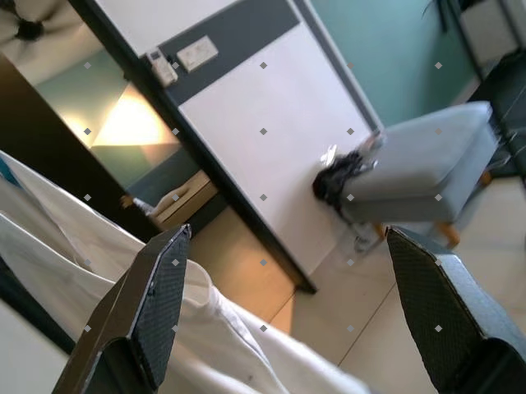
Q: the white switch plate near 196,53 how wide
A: 0.08 m
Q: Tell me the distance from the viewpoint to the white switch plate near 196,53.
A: 1.21 m
